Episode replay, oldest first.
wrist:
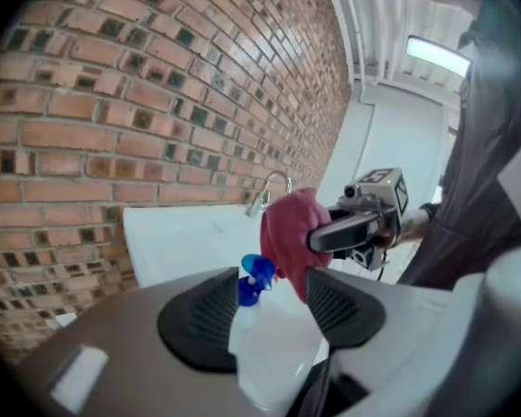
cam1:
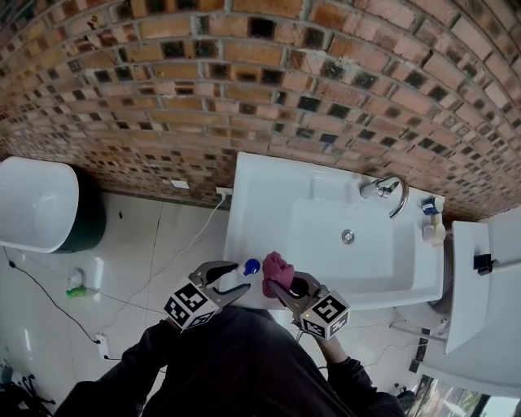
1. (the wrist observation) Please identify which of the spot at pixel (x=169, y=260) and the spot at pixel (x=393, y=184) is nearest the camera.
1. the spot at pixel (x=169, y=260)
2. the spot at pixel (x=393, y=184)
2.
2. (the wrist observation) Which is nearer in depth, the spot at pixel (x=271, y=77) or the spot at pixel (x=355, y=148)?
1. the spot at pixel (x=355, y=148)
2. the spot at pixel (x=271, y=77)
2.
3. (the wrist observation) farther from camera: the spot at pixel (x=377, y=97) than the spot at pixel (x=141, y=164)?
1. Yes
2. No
1.
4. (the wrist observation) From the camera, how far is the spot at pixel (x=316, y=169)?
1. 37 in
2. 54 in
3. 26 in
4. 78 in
2.
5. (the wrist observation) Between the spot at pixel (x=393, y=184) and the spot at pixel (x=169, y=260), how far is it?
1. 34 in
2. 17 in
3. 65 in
2.
